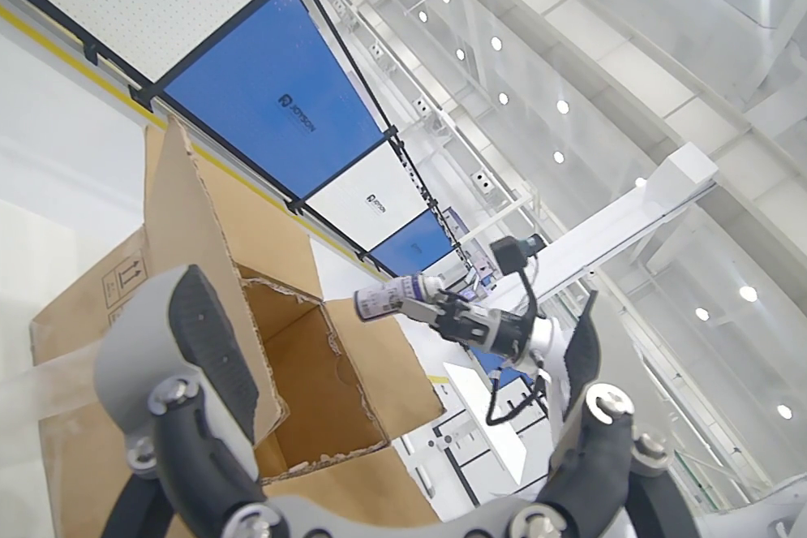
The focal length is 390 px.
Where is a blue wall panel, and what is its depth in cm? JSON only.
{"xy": [275, 101], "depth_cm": 243.9}
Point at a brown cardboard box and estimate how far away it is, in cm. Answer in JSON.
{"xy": [113, 289], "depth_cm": 30.5}
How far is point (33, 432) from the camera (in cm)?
30.9
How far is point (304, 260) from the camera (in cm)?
60.1
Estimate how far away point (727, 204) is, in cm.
467.1
